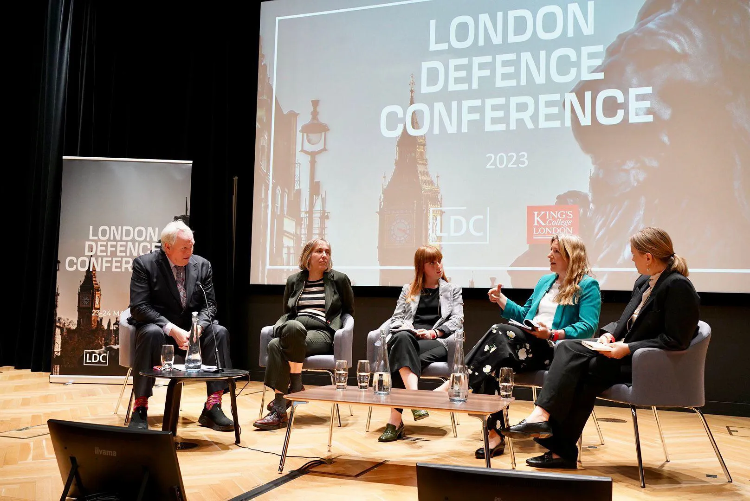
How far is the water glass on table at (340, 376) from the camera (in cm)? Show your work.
Endpoints: (341, 359), (341, 389)
Actual size ≈ 14.5 cm
Size in pixels = 389 − 359 = 30 px
Focal length ≈ 620 px
Distance = focal length × actual size / size in pixels = 620 × 14.5 / 30 = 299.7 cm
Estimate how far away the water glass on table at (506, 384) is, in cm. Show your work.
Endpoints: (507, 367), (504, 398)
Actual size ≈ 13.9 cm
Size in pixels = √((507 − 504)² + (398 − 367)²) = 31 px
Distance = focal length × actual size / size in pixels = 620 × 13.9 / 31 = 278.0 cm
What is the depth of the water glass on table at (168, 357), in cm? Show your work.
Endpoints: (167, 344), (167, 371)
Actual size ≈ 13.7 cm
Size in pixels = 371 − 344 = 27 px
Distance = focal length × actual size / size in pixels = 620 × 13.7 / 27 = 314.6 cm
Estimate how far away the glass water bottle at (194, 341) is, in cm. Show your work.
Endpoints: (193, 311), (193, 370)
Actual size ≈ 30.5 cm
Size in pixels = 370 − 311 = 59 px
Distance = focal length × actual size / size in pixels = 620 × 30.5 / 59 = 320.5 cm
